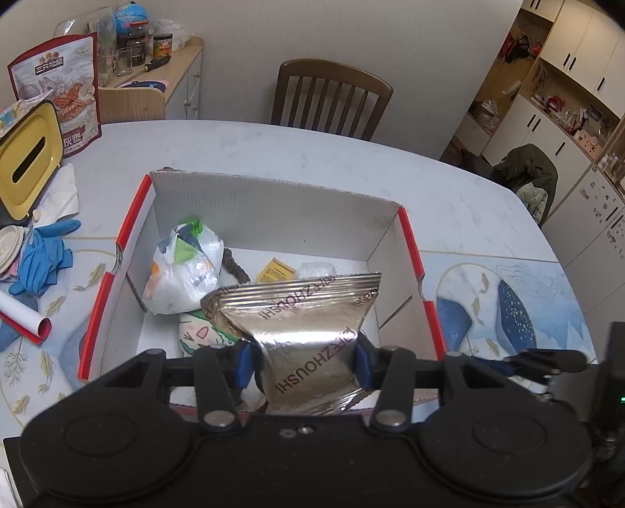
depth from camera for the silver foil packet @ (300, 324)
No need to be exact.
12 centimeters
Can you tell how far the yellow carton @ (275, 269) is from the camera? No need to be exact.
30 centimeters
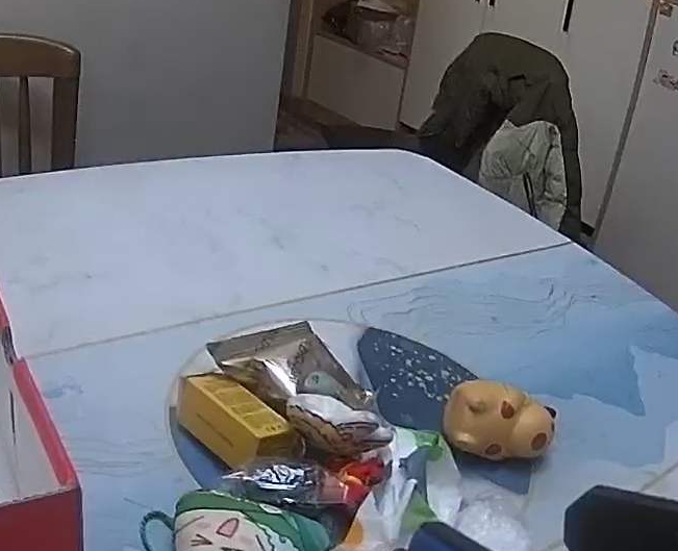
depth from camera for the yellow carton @ (243, 425)
No need to be exact.
41 centimeters
Can you tell how far the yellow toy animal @ (497, 419) is from the camera? No need to be exact.
46 centimeters
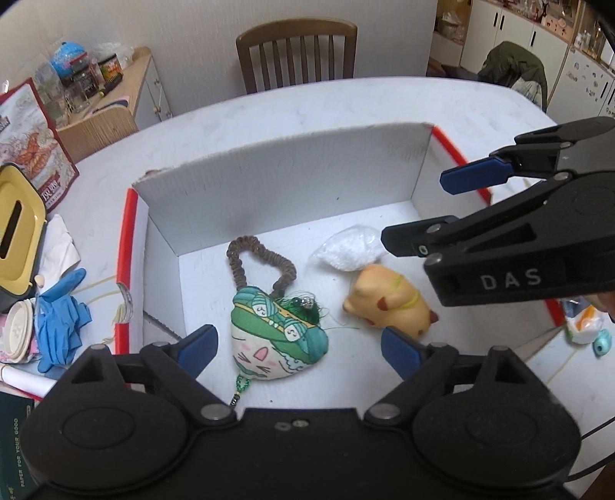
depth from camera for the cat pouch @ (275, 339)
No need to be exact.
19 centimeters
Can you tell how far the white box @ (277, 184) is from the camera? No need to be exact.
24 centimeters
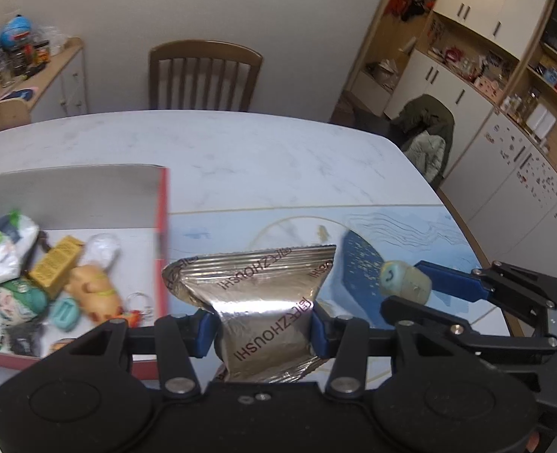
depth from camera for the foil packet @ (255, 283)
No need to be exact.
12 centimeters
Can you tell how far the red box @ (162, 223) is from the camera? No need to be exact.
24 centimeters
